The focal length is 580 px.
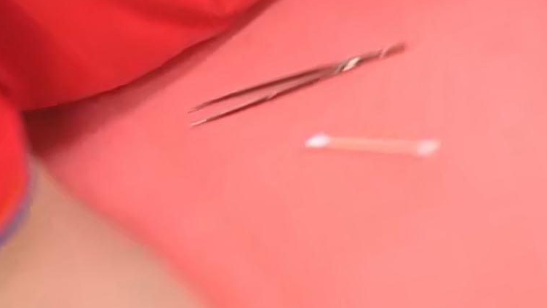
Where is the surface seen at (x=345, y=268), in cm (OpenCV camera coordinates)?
(3.9, 6.3, 32.1)

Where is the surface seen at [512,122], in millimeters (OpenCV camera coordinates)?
(142, -19, 350)

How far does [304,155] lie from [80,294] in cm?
14.1

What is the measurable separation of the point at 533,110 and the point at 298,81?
0.14 metres

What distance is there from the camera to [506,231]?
1.076 ft

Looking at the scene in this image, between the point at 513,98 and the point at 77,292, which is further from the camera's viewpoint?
the point at 513,98

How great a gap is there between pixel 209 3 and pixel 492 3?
18.6cm

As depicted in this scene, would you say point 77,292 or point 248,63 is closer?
point 77,292

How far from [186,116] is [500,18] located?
0.20m

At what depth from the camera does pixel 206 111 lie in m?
0.34

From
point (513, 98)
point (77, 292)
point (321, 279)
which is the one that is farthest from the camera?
point (513, 98)

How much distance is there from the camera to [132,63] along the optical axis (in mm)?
288

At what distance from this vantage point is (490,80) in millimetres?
353

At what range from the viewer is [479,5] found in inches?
14.23

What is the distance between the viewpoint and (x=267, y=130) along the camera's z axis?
336mm

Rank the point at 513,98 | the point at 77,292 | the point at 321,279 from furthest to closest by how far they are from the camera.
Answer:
the point at 513,98, the point at 321,279, the point at 77,292

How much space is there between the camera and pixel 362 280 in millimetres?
320

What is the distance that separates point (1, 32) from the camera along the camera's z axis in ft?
0.70

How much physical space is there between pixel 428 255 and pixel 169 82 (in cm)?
17.8

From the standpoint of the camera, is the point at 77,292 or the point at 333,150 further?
the point at 333,150

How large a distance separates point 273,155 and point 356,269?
7.8cm

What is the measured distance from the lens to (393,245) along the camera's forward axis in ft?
1.06

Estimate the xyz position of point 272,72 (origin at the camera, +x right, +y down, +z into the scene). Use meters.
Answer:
(-0.001, -0.048, 0.344)
